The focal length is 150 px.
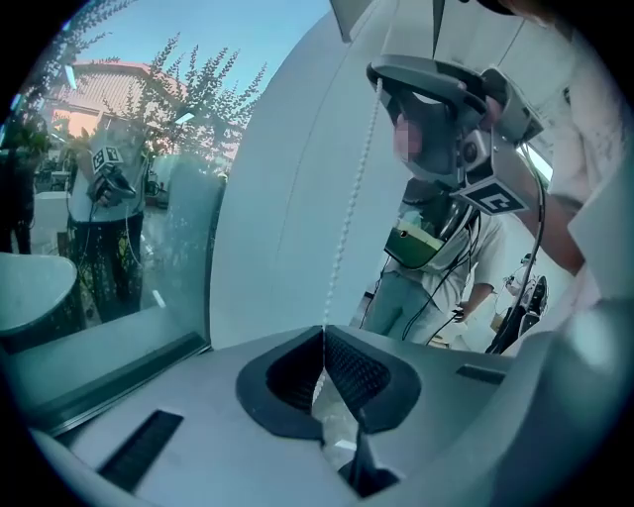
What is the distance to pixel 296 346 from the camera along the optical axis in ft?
0.243

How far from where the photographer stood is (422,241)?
1.308 ft

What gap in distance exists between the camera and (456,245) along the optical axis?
40.9cm

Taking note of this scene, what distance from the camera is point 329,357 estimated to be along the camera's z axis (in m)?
0.093

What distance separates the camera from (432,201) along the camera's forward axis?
15.85 inches

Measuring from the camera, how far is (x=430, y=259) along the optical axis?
40.3cm

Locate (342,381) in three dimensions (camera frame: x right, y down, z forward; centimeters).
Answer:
(1.6, 8.3, 7.8)

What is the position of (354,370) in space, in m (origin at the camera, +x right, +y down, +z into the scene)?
(0.020, 0.066, 0.070)

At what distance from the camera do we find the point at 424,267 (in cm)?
46.1

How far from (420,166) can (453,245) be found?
460mm

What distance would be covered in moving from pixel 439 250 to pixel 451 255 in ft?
0.388

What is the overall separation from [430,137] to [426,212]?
0.386m

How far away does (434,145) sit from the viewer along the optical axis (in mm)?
103

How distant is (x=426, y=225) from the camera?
1.308ft

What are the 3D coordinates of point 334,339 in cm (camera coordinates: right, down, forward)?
(1.0, 5.5, 8.8)
